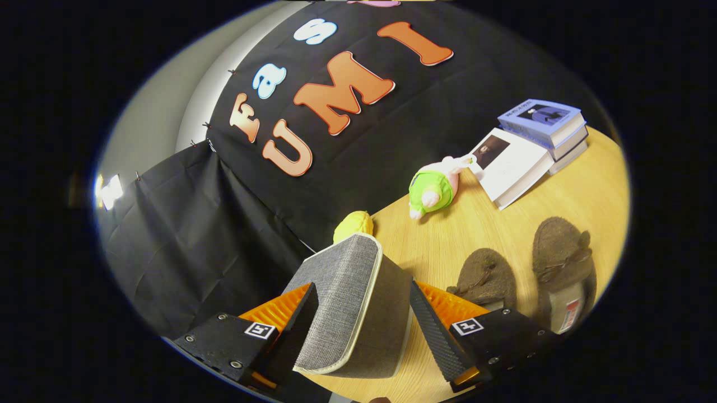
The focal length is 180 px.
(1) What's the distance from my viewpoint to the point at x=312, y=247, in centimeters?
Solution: 112.7 centimeters
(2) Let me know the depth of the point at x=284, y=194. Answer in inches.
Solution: 39.6 inches
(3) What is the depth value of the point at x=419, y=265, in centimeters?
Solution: 35.2 centimeters
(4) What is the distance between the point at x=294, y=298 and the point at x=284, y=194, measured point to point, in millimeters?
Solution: 1001 millimeters
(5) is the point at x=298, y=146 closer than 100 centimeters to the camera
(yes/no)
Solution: yes
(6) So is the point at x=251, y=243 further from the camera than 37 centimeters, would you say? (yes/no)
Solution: yes
